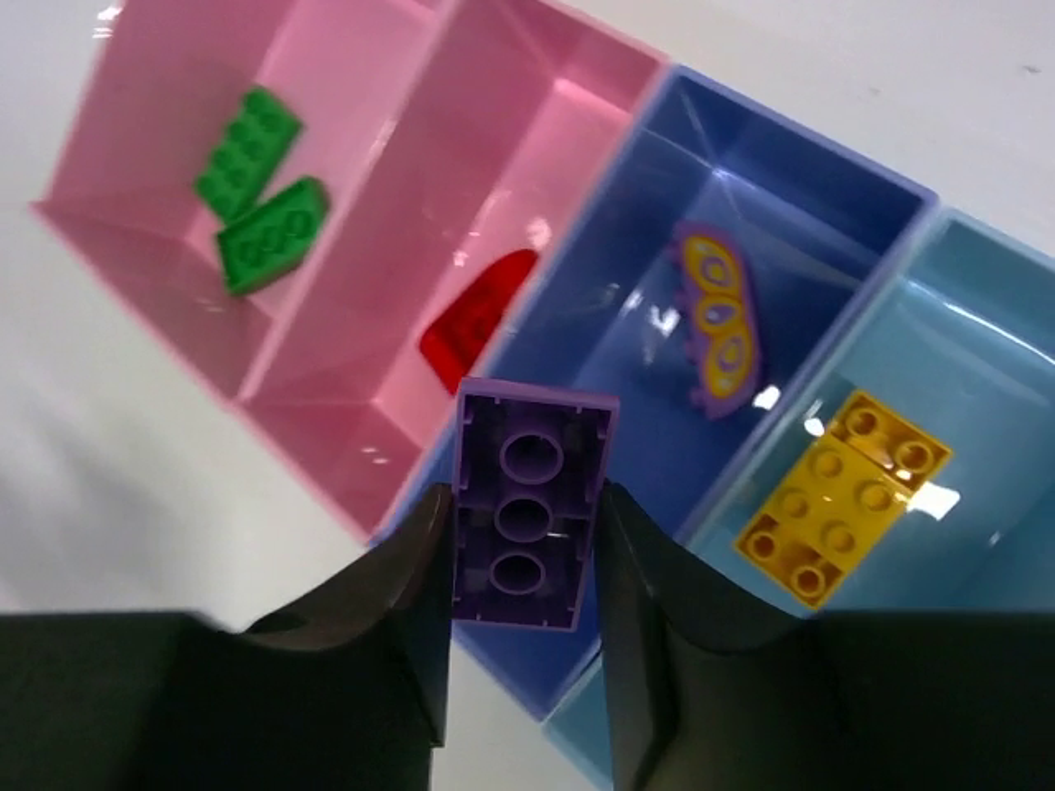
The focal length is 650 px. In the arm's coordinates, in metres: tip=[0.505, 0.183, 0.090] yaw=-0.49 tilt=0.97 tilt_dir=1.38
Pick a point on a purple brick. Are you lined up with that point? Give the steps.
Purple brick: at (528, 503)
Going straight down, the gripper lands at: (527, 497)
Gap right in the image ≈ 0.004 m
Gap up in the image ≈ 0.000 m
Image right, in the arm's axes = (cos(yaw), sin(yaw)) = (cos(-0.49), sin(-0.49)) = (0.882, -0.471)
Image up, in the arm's axes = (-sin(yaw), cos(yaw)) = (0.471, 0.882)
Move = gap right × image right + gap up × image up = 0.004 × (0.882, -0.471) + 0.000 × (0.471, 0.882) = (0.004, -0.002) m
Target = tip + move = (0.505, 0.183) + (0.004, -0.002) = (0.509, 0.181) m
Distance to move = √(0.004² + (-0.002)²) = 0.004 m
Lined up (within 0.02 m)? 0.004 < 0.02, so yes
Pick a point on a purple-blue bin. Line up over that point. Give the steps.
Purple-blue bin: at (825, 266)
Going straight down, the gripper lands at: (527, 497)
Gap right in the image ≈ 0.067 m
Gap up in the image ≈ 0.070 m
Image right, in the arm's axes = (cos(yaw), sin(yaw)) = (cos(-0.49), sin(-0.49)) = (0.882, -0.471)
Image up, in the arm's axes = (-sin(yaw), cos(yaw)) = (0.471, 0.882)
Move = gap right × image right + gap up × image up = 0.067 × (0.882, -0.471) + 0.070 × (0.471, 0.882) = (0.092, 0.030) m
Target = tip + move = (0.505, 0.183) + (0.092, 0.030) = (0.597, 0.213) m
Distance to move = √(0.092² + 0.030²) = 0.097 m
Lined up before the move (within 0.02 m)? 0.097 ≥ 0.02, so no
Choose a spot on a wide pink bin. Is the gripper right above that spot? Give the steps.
Wide pink bin: at (150, 183)
Going straight down, the gripper lands at: (527, 497)
Gap right in the image ≈ -0.226 m
Gap up in the image ≈ 0.137 m
Image right, in the arm's axes = (cos(yaw), sin(yaw)) = (cos(-0.49), sin(-0.49)) = (0.882, -0.471)
Image up, in the arm's axes = (-sin(yaw), cos(yaw)) = (0.471, 0.882)
Move = gap right × image right + gap up × image up = -0.226 × (0.882, -0.471) + 0.137 × (0.471, 0.882) = (-0.135, 0.227) m
Target = tip + move = (0.505, 0.183) + (-0.135, 0.227) = (0.370, 0.410) m
Distance to move = √((-0.135)² + 0.227²) = 0.264 m
Lined up (within 0.02 m)? 0.264 ≥ 0.02, so no
